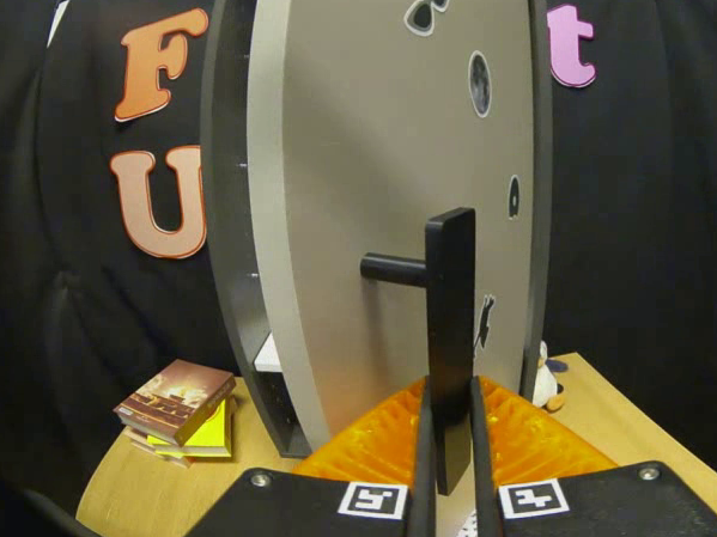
Please report the distance between the lens and the point at (588, 294).
A: 3.65 meters
B: 1.83 meters
C: 0.91 meters
D: 0.46 meters
C: 0.91 meters
Depth reading at the point at (617, 311)?
A: 1.56 meters
B: 2.65 meters
C: 0.92 meters
C: 0.92 meters
Can you tell how far the point at (125, 178) is from the camera?
A: 0.79 meters
B: 0.41 meters
A: 0.79 meters
Who's closer to the camera, the point at (557, 500) or the point at (624, 229)?
A: the point at (557, 500)
B: the point at (624, 229)
A: the point at (557, 500)
What's the depth to the point at (681, 312)?
A: 0.82 meters
B: 1.23 meters
A: 0.82 meters
